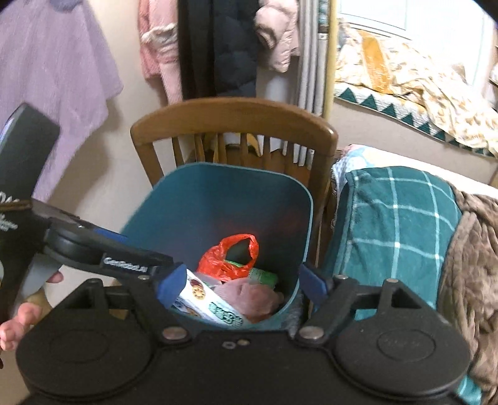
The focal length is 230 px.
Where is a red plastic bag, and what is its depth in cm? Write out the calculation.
Location: (213, 264)
Edges: (211, 247), (254, 264)
Size in the image = sqrt((254 - 211)**2 + (264 - 247)**2) = 46 px
True size ~ 9.8 cm
Depth = focal length * true size / size in the image = 230 * 9.8 / 46 = 49.0 cm
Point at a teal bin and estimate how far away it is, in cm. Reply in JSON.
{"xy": [201, 204], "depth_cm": 40.3}
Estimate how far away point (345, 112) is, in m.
1.224
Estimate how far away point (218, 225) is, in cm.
44.2
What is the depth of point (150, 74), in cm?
85.8
